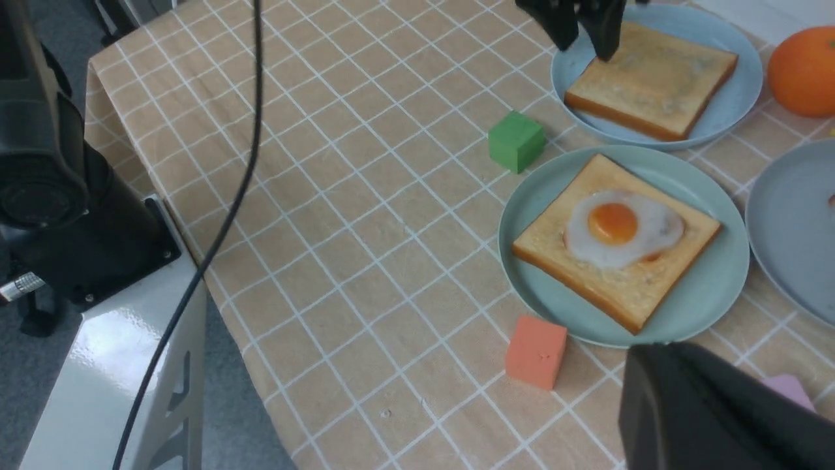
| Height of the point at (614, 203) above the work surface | 1 inch |
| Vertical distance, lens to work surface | 17 inches |
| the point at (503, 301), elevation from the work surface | 0 inches |
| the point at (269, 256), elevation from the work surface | 0 inches |
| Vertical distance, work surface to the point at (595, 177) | 1 inch |
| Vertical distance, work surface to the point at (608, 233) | 1 inch |
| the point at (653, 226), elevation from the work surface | 1 inch |
